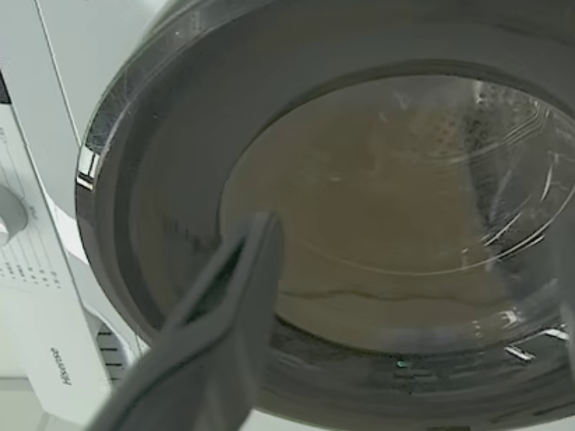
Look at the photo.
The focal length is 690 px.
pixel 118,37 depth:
17.7 in
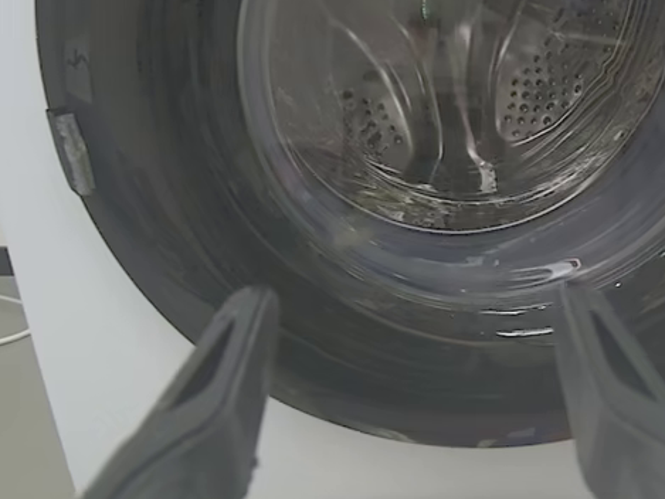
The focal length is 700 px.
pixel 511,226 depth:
19.6 in
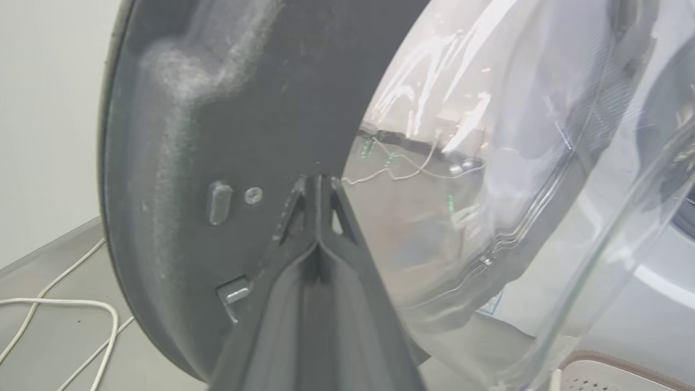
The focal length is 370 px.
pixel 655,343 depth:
20.9 in
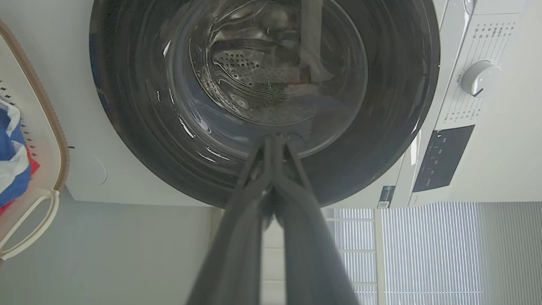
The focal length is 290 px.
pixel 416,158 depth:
21.0 in
